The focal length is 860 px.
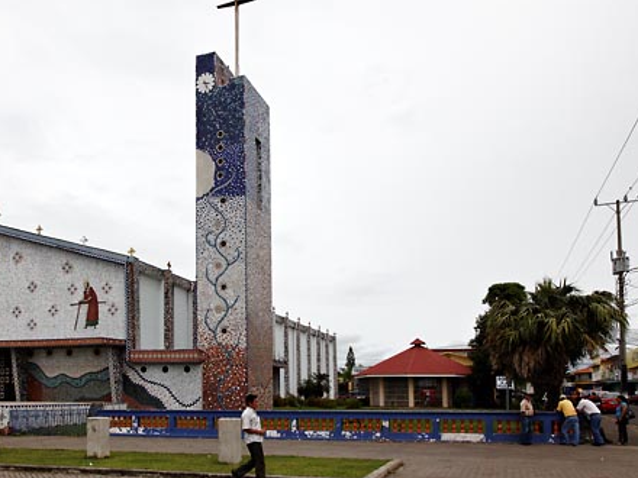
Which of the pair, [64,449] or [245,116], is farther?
[245,116]

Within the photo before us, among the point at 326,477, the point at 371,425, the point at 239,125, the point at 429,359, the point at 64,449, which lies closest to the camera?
the point at 326,477

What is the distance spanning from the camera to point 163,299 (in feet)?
128

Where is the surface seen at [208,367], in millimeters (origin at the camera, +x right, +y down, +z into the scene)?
(-4243, 4906, 32815)

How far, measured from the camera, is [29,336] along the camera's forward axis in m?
37.3

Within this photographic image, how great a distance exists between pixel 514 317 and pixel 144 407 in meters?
15.3

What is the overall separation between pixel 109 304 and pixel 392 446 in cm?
1632

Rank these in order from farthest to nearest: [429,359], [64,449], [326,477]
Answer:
[429,359]
[64,449]
[326,477]

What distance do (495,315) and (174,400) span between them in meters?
13.1

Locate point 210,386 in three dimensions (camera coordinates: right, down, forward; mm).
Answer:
(-4137, 5632, 32868)

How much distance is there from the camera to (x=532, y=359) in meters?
28.6

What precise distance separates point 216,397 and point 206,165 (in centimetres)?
893

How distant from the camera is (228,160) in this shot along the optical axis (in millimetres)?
32857

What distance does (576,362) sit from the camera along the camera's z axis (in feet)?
95.9

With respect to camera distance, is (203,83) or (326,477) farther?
(203,83)

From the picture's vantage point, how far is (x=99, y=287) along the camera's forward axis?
3664cm

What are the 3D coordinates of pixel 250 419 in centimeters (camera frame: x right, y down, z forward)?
(-119, 311, 1486)

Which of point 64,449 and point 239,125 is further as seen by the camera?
point 239,125

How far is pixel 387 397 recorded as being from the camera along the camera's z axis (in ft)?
163

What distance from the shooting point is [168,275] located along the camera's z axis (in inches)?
1547

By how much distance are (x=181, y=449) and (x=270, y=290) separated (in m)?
12.3

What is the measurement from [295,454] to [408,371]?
27886mm

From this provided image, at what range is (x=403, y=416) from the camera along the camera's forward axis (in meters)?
26.9
